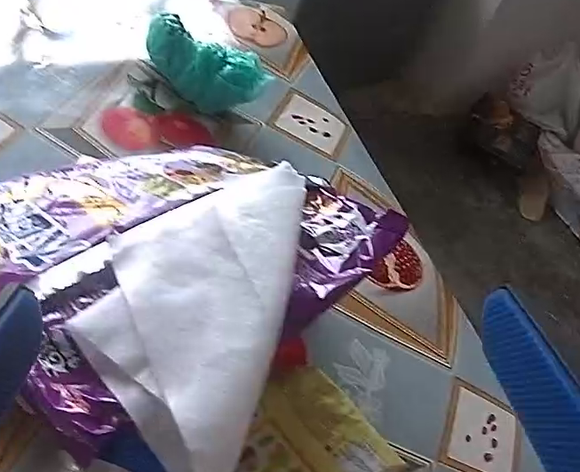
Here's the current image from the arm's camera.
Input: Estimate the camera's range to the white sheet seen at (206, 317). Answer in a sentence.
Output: Measured from the camera, the white sheet seen at (206, 317) is 22.6 centimeters away.
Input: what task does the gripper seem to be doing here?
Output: It looks like it's about to pick up, or has just put down, the white cloth or tissue on the table, though one frame can't confirm which.
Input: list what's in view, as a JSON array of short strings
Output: ["purple shiny packet", "folded white cloth or tissue", "crumpled green item", "yellow packet", "fruit-patterned table cover", "blue gripper jaws", "pale bag in the background"]
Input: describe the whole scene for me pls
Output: A table with a fruit-patterned cover holds a shiny purple packet with a folded white cloth or tissue lying over it. A crumpled green item sits further back and a yellow packet pokes out near the bottom. Blue gripper jaws come in from both sides, and the floor to the right is dark with some clutter on it.
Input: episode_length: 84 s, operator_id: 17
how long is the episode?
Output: 84 s
